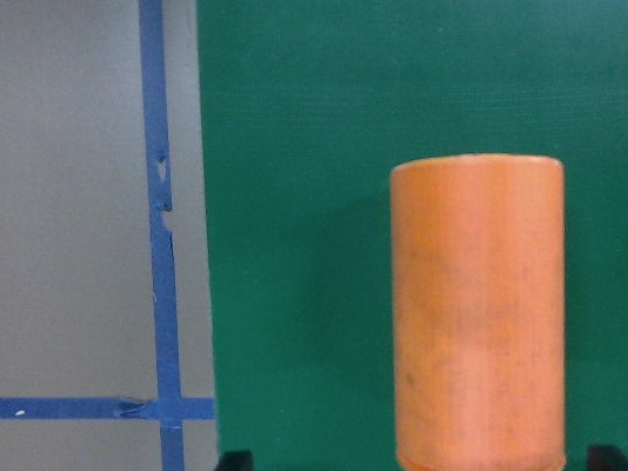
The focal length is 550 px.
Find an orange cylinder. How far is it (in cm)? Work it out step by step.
Location: (476, 219)
Edge pixels: (394, 325), (562, 322)
Size in pixels = √((562 − 394)² + (325 − 322)²) = 168 px
Real size ≈ 4.4 cm
Distance from the camera = focal length × real size / size in pixels = 550 × 4.4 / 168 = 14.4 cm
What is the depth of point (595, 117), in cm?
16.3
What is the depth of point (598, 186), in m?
0.165
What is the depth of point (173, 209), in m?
0.237
